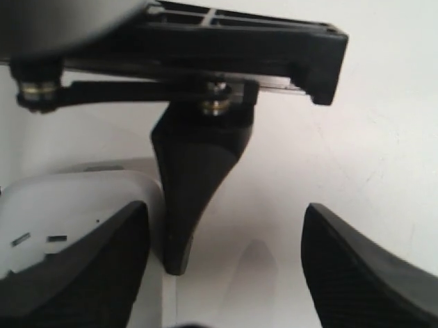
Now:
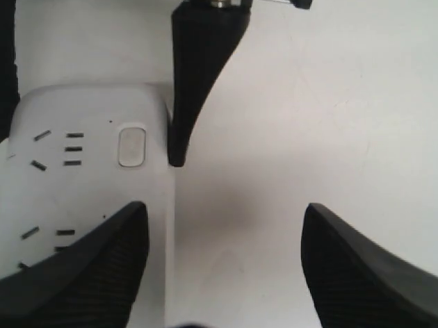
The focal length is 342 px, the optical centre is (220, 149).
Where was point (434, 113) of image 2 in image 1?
out of view
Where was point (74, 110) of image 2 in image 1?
[57, 207]
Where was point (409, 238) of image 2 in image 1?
out of view
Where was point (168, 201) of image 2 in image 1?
[164, 319]
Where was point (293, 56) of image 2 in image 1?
[313, 123]
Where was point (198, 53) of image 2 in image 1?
[188, 171]
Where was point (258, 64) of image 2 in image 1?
[272, 133]
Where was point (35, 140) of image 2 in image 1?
[12, 244]
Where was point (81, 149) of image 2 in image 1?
hidden
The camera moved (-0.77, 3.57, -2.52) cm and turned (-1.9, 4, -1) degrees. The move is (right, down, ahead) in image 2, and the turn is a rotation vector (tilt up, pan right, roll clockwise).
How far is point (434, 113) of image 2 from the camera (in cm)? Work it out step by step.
Same point in image 1: out of view, so can't triangulate
Depth by eye ≈ 18.9 cm
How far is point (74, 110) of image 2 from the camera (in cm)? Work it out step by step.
Same point in image 1: (57, 207)
Lens distortion: small
Without the rotation = (57, 207) rotated by (1.9, -4, 1) degrees = (27, 194)
Parallax in y = 194 − 110 = 84 px
Pixels from centre = 194 − 149 = 45 px
Depth = (focal length × move down − pixels from centre × move ahead) / parallax = (342 × 3.57 − 45 × (-2.52)) / 84 = (1220.94 − (-113.4)) / 84 = 1334.34 / 84 = 15.9 cm
